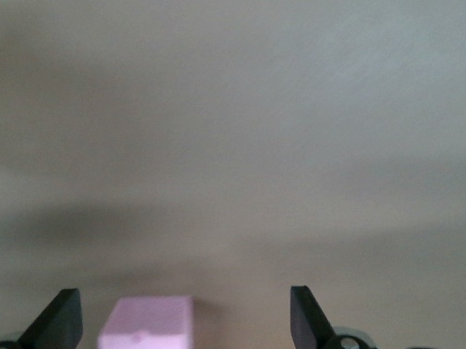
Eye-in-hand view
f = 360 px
Along the approach axis, how far is the pink block at pixel (145, 337) ahead of the jaws, in m? Reply in plain English.
0.078 meters forward.
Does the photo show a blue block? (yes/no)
no
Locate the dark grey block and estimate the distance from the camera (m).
The camera can't see the dark grey block from here.
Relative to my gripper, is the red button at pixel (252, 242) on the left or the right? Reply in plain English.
This photo doesn't show any red button.
